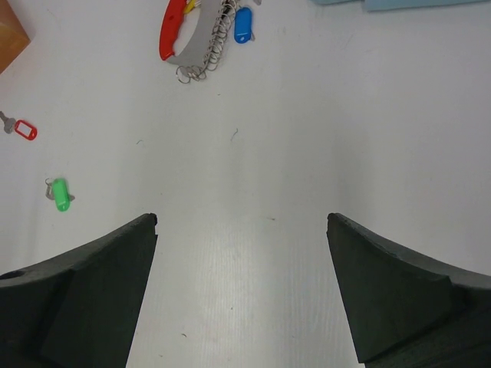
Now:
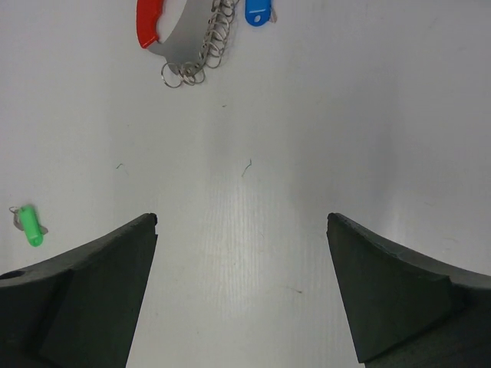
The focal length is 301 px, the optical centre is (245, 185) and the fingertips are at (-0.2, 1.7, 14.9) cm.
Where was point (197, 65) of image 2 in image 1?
[201, 68]
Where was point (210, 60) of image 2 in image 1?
[210, 65]
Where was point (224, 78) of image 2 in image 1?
[219, 76]
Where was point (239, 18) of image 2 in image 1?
[230, 39]
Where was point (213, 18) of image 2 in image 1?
[213, 39]
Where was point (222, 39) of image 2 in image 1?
[219, 51]
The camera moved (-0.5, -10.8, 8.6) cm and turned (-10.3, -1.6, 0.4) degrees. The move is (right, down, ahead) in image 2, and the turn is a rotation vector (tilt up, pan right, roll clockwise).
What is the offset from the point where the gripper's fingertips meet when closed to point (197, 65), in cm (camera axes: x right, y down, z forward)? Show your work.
In image 1: (201, 68)
Lens distortion: small
Without the rotation = (201, 68) rotated by (10.3, 1.6, -0.4) degrees = (205, 1)
Parallax in y = 1 - 65 = -64 px
Pixels from centre = 1 - 185 = -184 px
Depth = (focal length · move down - pixels from centre · move ahead) / parallax = (301 · (-10.8) - (-184) · 8.6) / (-64) = (-3250.8 - (-1582.4)) / (-64) = -1668.4 / (-64) = 26.1 cm
Right of the camera = (x - centre x) · depth / focal length = (197 - 245) · 26.1 / 301 = -4.2 cm
Down from the camera = (y - centre y) · depth / focal length = (65 - 185) · 26.1 / 301 = -10.4 cm
Offset = (right, down, depth) - fingertips = (-4.2, -10.4, 26.1) - (-0.2, 1.7, 14.9) = (-4.0, -12.1, 11.2) cm
Between the fingers? no
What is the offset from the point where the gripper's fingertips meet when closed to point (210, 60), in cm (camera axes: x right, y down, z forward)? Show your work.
In image 1: (210, 65)
Lens distortion: small
Without the rotation = (210, 65) rotated by (10.3, 1.6, -0.4) degrees = (214, -3)
Parallax in y = -3 - 60 = -63 px
Pixels from centre = -3 - 185 = -188 px
Depth = (focal length · move down - pixels from centre · move ahead) / parallax = (301 · (-10.8) - (-188) · 8.6) / (-63) = (-3250.8 - (-1616.8)) / (-63) = -1634 / (-63) = 25.9 cm
Right of the camera = (x - centre x) · depth / focal length = (210 - 245) · 25.9 / 301 = -3.0 cm
Down from the camera = (y - centre y) · depth / focal length = (60 - 185) · 25.9 / 301 = -10.8 cm
Offset = (right, down, depth) - fingertips = (-3.0, -10.8, 25.9) - (-0.2, 1.7, 14.9) = (-2.8, -12.5, 11.0) cm
Between the fingers? no
